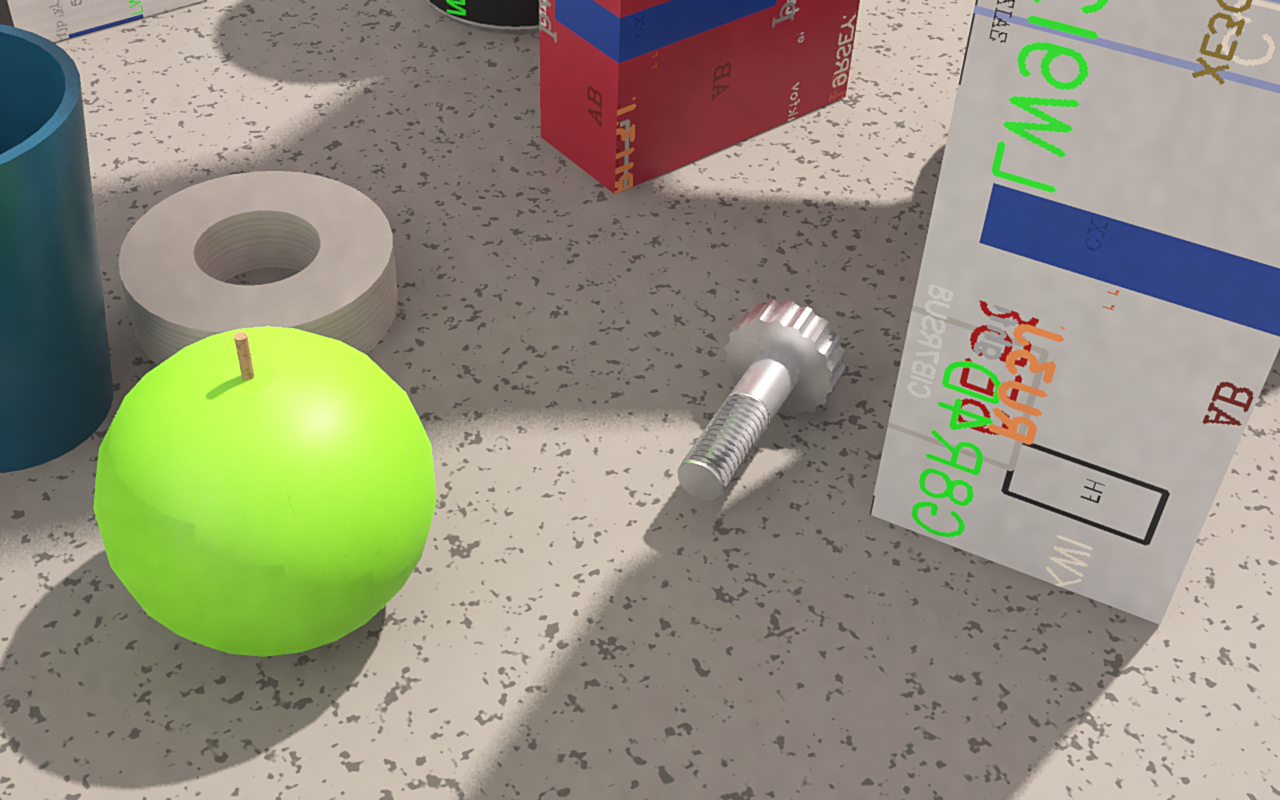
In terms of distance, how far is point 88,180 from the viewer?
1.075 feet

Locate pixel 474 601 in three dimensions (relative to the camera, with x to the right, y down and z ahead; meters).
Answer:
(-0.036, 0.044, 0.328)

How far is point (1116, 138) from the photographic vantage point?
265 millimetres

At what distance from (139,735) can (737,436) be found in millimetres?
142

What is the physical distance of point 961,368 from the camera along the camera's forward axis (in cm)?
31.2

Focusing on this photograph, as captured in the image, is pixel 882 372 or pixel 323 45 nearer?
pixel 882 372

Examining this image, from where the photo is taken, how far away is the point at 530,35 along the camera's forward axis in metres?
0.509

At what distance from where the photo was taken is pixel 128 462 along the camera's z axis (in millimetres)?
282

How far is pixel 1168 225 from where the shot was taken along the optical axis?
27.0cm

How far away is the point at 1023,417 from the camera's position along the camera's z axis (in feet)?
1.024

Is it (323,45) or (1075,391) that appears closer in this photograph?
(1075,391)

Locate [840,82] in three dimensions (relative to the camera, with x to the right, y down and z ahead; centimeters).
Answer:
(6.4, -10.2, 48.0)

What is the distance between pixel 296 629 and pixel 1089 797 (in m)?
0.159

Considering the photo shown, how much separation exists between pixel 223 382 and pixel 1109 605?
0.195 meters

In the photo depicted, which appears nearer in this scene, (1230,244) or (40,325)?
(1230,244)

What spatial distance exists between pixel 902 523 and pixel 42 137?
8.00 inches

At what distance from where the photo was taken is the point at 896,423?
32.9 centimetres
